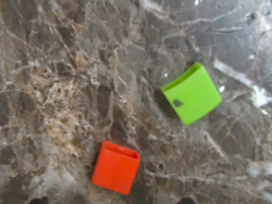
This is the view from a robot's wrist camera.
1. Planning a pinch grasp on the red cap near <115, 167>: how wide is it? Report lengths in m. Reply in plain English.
The red cap near <115, 167> measures 0.018 m across.
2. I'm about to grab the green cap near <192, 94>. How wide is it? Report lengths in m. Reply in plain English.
Measured across, the green cap near <192, 94> comes to 0.018 m.
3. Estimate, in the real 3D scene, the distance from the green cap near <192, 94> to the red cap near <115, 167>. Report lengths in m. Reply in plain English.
The distance from the green cap near <192, 94> to the red cap near <115, 167> is 0.044 m.
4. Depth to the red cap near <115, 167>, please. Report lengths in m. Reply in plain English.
The red cap near <115, 167> has a depth from the camera of 0.106 m.
